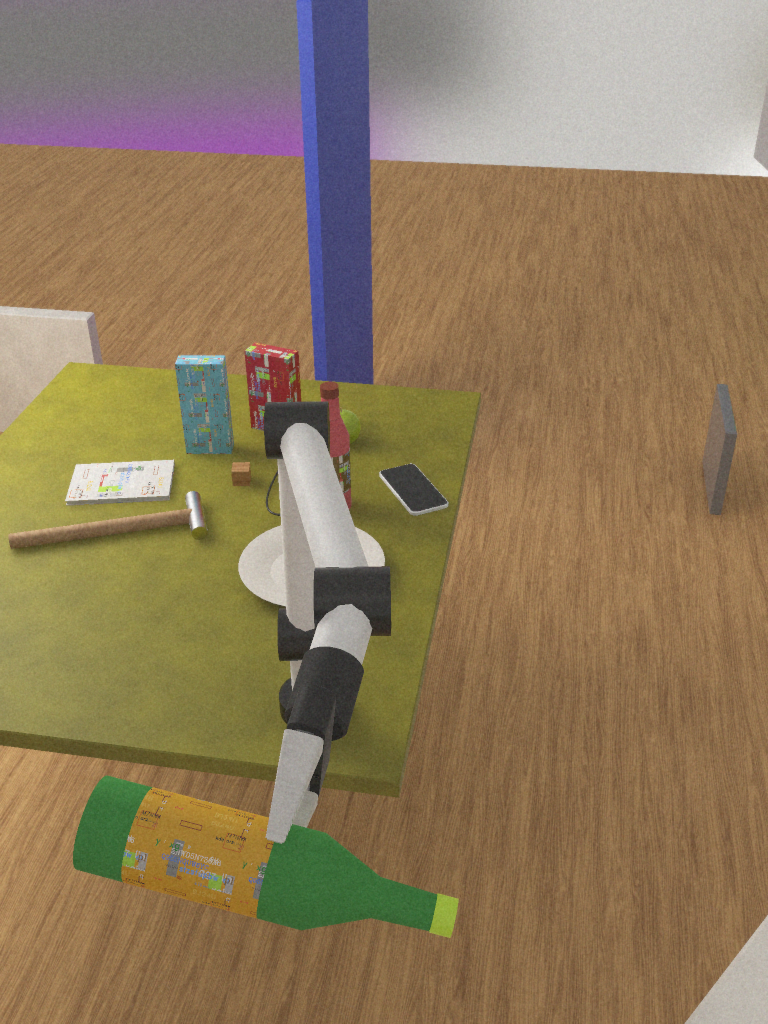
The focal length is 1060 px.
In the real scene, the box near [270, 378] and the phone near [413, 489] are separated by 0.36 meters, point to point.
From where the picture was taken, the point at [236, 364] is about 3.86 meters away.
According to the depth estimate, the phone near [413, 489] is 1.87 meters from the camera.
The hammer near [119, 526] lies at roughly 1.76 meters from the camera.
